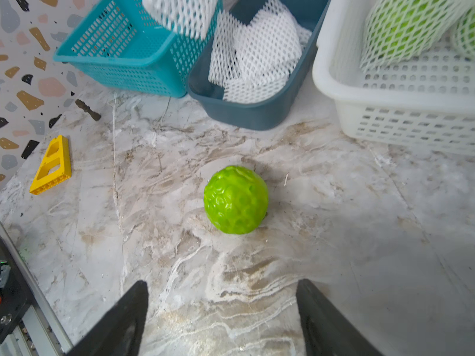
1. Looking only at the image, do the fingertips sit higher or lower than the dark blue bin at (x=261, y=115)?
In the image, the fingertips appear lower than the dark blue bin at (x=261, y=115).
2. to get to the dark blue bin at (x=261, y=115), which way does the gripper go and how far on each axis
I'd say 0.048 metres to the right, 0.039 metres up and 0.202 metres forward.
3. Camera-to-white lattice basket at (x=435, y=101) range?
It's 0.135 metres away.
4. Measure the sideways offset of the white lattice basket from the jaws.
0.143 metres to the right or so.
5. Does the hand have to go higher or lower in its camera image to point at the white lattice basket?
Up, in the image.
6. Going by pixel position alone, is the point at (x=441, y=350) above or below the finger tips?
The point at (x=441, y=350) appears below the finger tips in the photo.
